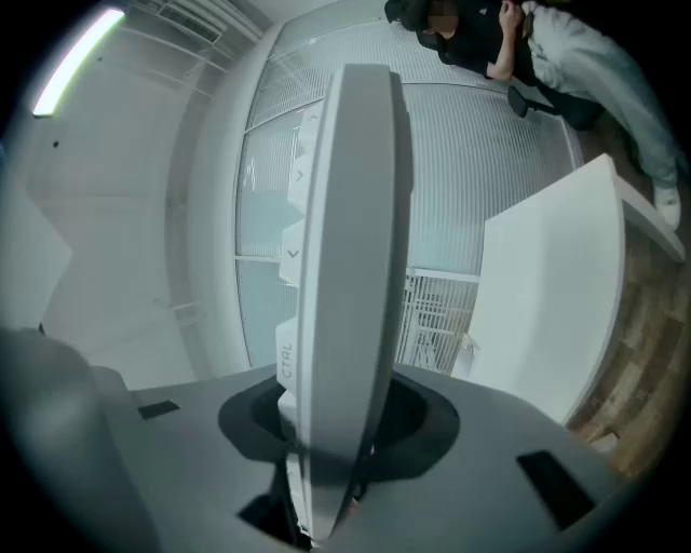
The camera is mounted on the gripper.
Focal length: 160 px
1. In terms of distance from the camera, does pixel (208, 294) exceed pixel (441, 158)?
Yes
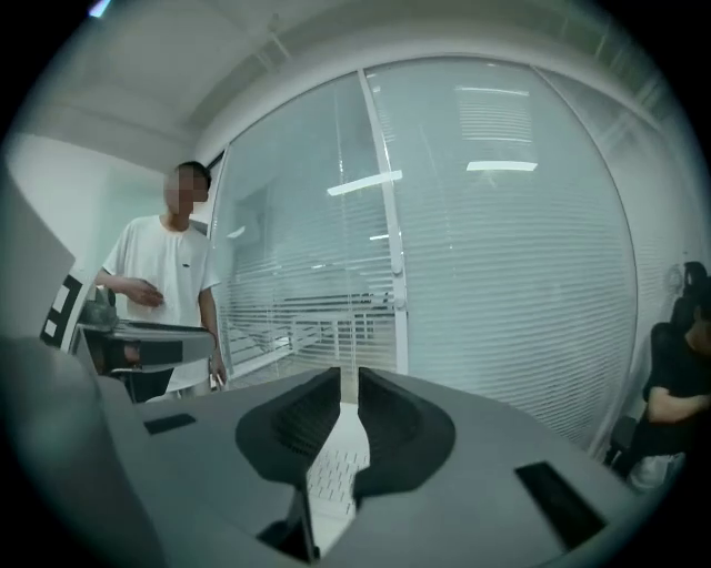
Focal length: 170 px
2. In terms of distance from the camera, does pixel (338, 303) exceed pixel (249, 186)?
No
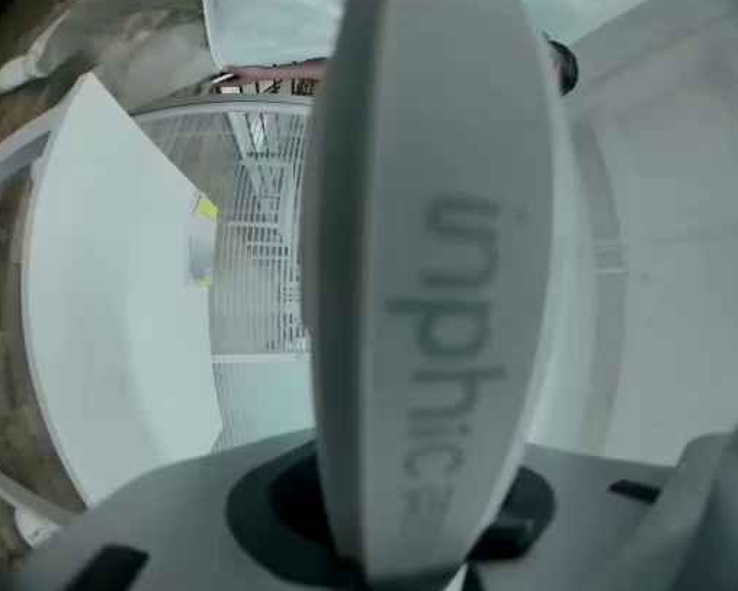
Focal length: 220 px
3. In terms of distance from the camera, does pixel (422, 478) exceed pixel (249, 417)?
No
